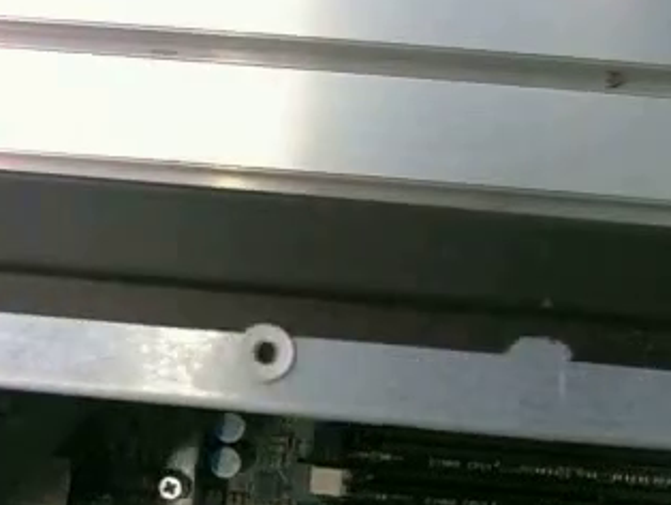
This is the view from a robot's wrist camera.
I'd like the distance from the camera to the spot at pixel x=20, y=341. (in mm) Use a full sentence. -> From the viewpoint of this photo, the spot at pixel x=20, y=341 is 74 mm away.
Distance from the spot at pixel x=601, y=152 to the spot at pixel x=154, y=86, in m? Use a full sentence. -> Measured point to point, the spot at pixel x=154, y=86 and the spot at pixel x=601, y=152 are 0.133 m apart.
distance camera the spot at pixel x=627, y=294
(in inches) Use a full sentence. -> The distance from the camera to the spot at pixel x=627, y=294 is 2.7 in.
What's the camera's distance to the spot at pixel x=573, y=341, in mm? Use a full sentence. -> The range from the camera to the spot at pixel x=573, y=341 is 69 mm.
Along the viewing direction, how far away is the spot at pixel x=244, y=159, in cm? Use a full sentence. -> From the viewpoint of this photo, the spot at pixel x=244, y=159 is 25.2 cm away.
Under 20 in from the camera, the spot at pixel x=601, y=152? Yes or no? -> Yes
